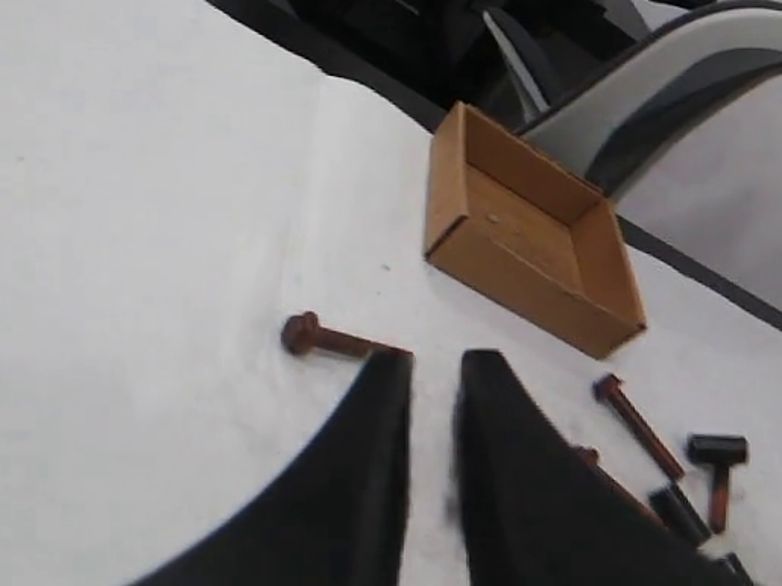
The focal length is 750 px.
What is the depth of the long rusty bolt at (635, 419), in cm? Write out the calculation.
Real size ≈ 7.2 cm
Edge pixels: (600, 381), (684, 472)
Apparent size = sqrt((684 - 600)^2 + (472 - 381)^2) = 124 px
Distance from the camera = focal length * real size / apparent size = 750 * 7.2 / 124 = 43.5 cm
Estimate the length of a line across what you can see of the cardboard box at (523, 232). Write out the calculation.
Real size ≈ 17.1 cm
Edge pixels: (430, 170), (643, 311)
Apparent size = sqrt((643 - 430)^2 + (311 - 170)^2) = 255 px
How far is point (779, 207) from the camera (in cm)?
111.2
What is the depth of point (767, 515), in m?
0.501
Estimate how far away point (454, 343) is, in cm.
41.6
